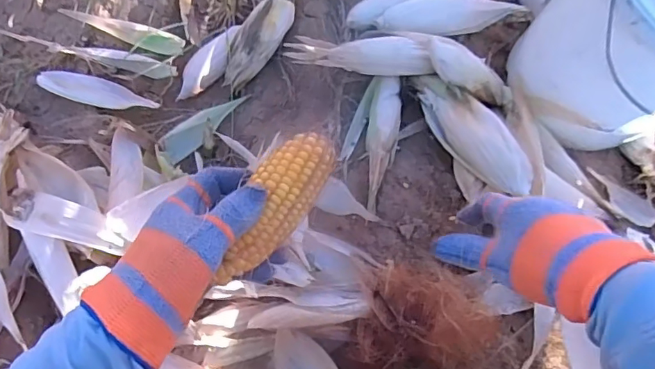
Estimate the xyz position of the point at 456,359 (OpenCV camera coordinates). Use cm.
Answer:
(17.5, 24.3, 71.0)

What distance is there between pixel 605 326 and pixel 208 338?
21.06 inches

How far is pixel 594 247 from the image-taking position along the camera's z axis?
308mm

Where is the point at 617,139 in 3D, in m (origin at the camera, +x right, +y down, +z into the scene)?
(0.444, -0.068, 0.843)

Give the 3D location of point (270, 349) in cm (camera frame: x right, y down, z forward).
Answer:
(-8.2, 23.4, 69.0)

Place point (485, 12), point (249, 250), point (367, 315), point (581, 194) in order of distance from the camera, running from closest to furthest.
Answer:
point (249, 250) → point (367, 315) → point (581, 194) → point (485, 12)

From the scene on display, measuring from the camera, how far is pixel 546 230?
1.138ft

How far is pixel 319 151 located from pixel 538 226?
0.15 m

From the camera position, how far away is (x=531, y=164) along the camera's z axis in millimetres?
747

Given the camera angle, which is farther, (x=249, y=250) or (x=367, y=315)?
(x=367, y=315)

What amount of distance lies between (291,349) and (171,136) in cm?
40.6

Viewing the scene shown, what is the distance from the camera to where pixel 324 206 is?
778mm

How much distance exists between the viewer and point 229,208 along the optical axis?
298 mm

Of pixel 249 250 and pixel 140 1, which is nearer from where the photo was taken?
pixel 249 250

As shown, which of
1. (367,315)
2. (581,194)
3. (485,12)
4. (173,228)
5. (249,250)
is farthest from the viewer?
(485,12)

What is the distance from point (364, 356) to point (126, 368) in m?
0.46

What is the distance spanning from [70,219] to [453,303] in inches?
20.78

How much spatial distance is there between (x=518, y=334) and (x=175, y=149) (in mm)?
603

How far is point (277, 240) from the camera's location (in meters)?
0.33

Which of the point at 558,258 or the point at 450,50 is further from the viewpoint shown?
the point at 450,50

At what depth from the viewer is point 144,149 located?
77.5cm

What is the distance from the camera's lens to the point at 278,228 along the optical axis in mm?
325

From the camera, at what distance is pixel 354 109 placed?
32.58 inches
